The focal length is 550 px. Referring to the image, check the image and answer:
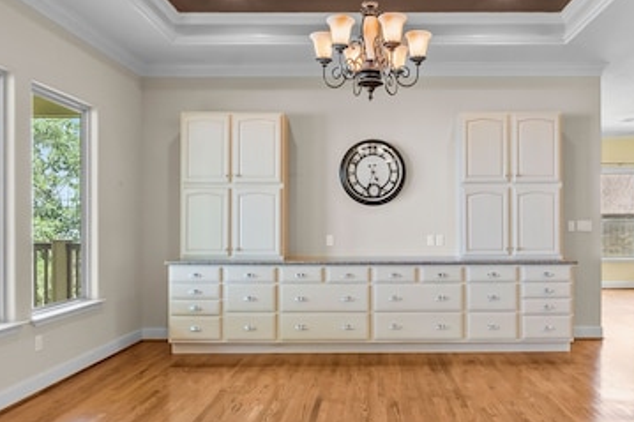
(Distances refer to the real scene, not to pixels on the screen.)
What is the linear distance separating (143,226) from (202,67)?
1.78m

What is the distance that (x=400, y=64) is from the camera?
3.64 m

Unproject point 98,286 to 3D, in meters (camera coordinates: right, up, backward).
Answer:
(-1.96, -0.69, -5.19)

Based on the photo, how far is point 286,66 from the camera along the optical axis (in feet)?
19.0

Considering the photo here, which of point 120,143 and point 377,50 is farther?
point 120,143

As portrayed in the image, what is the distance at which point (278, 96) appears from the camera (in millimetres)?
5910

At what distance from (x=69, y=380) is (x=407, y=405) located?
269 cm

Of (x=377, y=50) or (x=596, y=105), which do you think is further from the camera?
(x=596, y=105)

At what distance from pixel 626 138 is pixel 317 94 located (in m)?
6.91

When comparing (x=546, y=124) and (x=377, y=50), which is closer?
(x=377, y=50)

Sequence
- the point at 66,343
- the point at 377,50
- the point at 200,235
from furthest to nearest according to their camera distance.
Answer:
the point at 200,235
the point at 66,343
the point at 377,50

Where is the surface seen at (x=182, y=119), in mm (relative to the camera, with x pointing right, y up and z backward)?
(-1270, 882, -5505)

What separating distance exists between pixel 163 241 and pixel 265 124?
5.70 ft

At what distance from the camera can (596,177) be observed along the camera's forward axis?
5548mm

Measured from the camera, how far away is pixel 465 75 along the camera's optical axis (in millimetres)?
5663

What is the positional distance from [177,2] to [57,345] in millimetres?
2995

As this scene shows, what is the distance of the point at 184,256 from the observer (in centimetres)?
547

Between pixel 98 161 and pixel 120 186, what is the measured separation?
478 mm

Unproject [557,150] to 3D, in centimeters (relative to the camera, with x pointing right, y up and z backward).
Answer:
(233, 58, -512)

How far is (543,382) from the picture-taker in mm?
4119

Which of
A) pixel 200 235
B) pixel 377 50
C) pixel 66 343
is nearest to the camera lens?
pixel 377 50

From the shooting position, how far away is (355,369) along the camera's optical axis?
15.3 ft

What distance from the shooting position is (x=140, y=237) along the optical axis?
19.8ft
